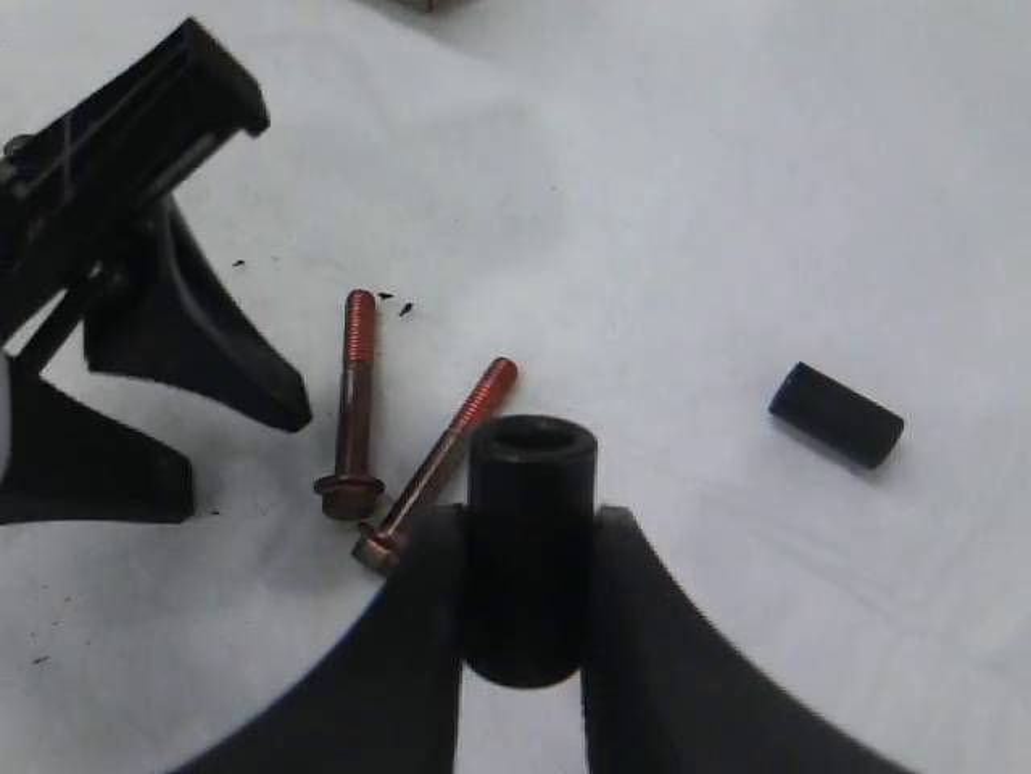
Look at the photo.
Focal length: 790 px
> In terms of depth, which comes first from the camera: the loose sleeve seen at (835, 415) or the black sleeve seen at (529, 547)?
the black sleeve
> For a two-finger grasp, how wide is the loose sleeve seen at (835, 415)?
around 1.8 cm
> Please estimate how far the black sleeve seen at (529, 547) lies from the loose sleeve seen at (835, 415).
around 15.5 cm
